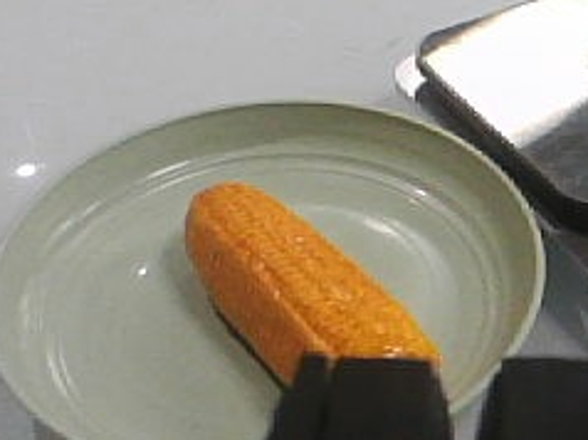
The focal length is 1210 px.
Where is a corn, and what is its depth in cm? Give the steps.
Location: (290, 290)
Opposite edges: (250, 345), (342, 252)
Size in pixels = √((342 - 250)² + (345 - 252)²) = 131 px
Real size ≈ 4.4 cm
Distance from the camera = focal length · real size / size in pixels = 1210 · 4.4 / 131 = 40.6 cm
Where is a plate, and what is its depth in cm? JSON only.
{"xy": [112, 349], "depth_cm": 42.5}
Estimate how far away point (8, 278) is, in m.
0.430
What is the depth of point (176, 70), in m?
0.587
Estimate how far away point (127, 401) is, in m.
0.406
